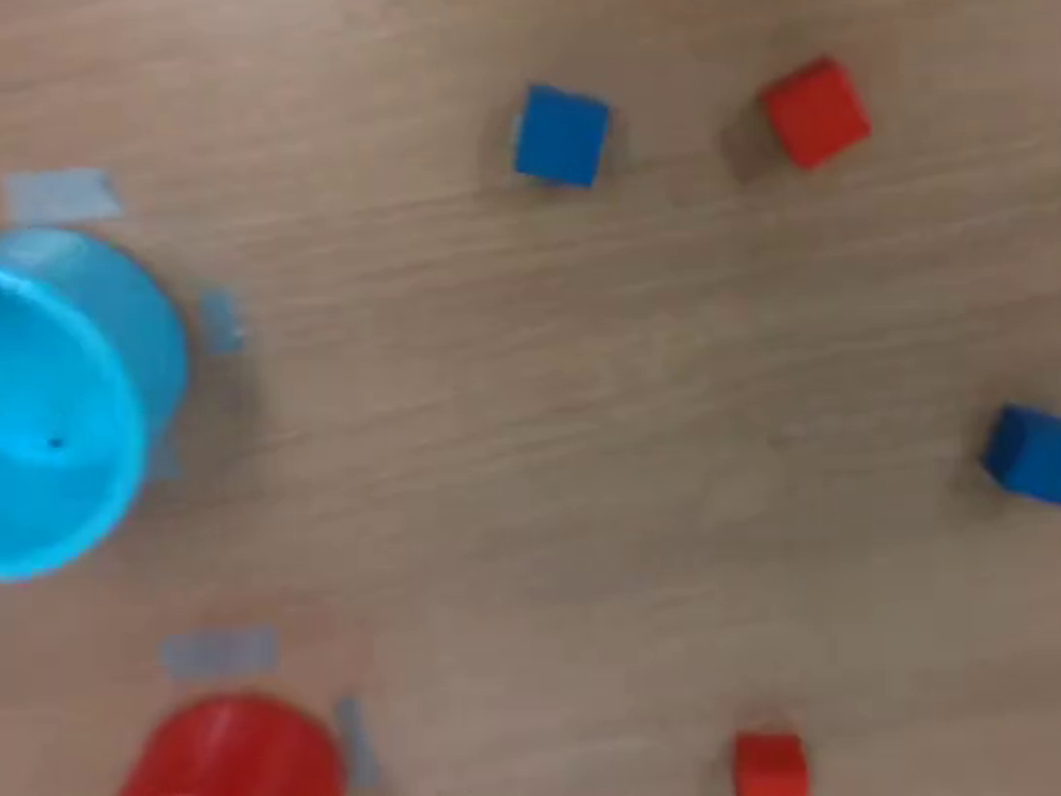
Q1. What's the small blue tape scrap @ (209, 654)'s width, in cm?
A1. 1.9 cm

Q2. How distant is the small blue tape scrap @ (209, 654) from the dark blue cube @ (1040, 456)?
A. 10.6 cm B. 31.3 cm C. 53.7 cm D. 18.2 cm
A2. B

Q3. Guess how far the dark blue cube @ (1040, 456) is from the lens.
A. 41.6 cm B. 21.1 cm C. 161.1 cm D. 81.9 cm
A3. A

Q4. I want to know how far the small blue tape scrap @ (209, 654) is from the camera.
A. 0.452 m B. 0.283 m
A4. A

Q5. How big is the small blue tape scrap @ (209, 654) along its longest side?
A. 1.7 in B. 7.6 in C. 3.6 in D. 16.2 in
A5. A

